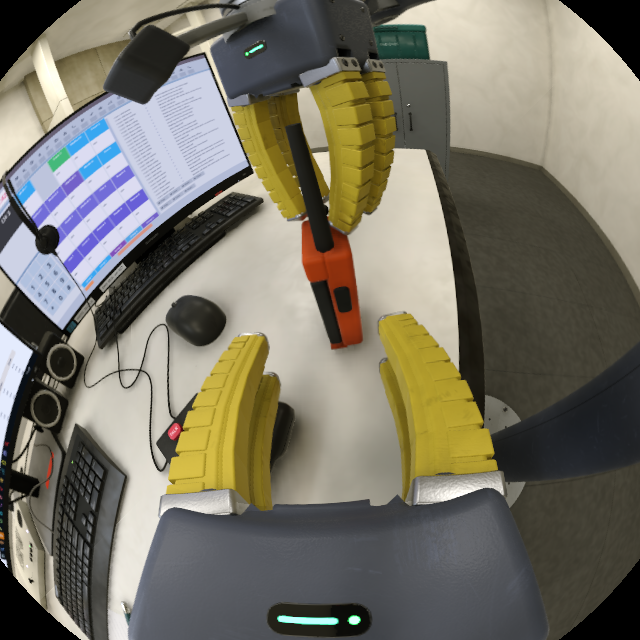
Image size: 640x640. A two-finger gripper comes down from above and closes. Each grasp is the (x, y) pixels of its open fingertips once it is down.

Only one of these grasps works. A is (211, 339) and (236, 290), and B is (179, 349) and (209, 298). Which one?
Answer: B

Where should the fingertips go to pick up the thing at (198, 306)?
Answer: [[178, 347], [215, 298]]

